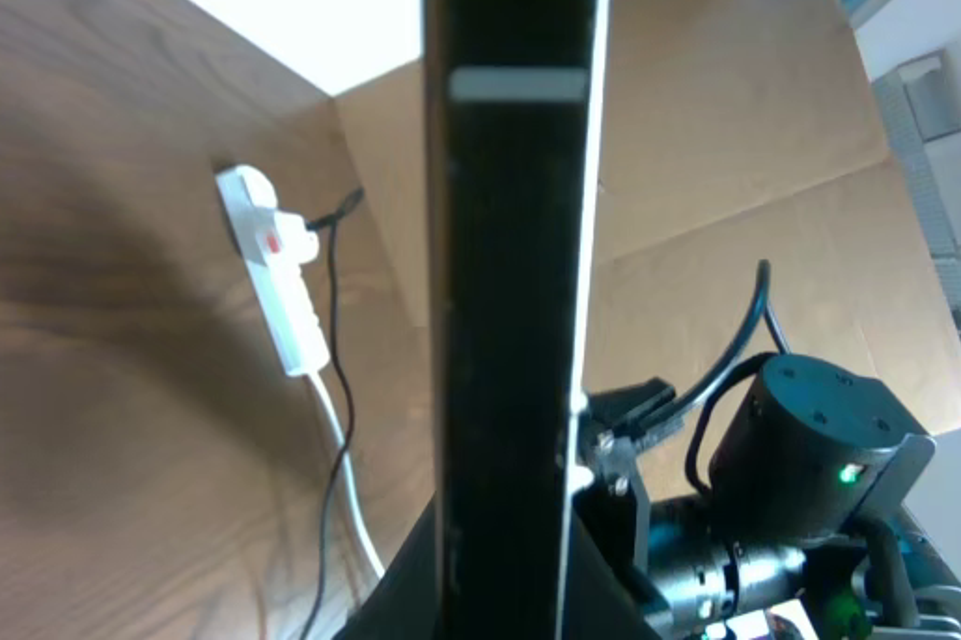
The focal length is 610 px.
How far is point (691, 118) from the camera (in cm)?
89.3
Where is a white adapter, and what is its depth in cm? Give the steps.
Pixel: (277, 239)
Endpoints: (249, 167), (324, 366)
Span in the image = sqrt((324 - 249)**2 + (366 - 167)**2) = 213 px
Real span ~ 20.9 cm
Distance = focal length * real span / span in the image = 610 * 20.9 / 213 = 59.9 cm
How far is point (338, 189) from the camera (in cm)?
89.3
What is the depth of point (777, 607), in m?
0.273
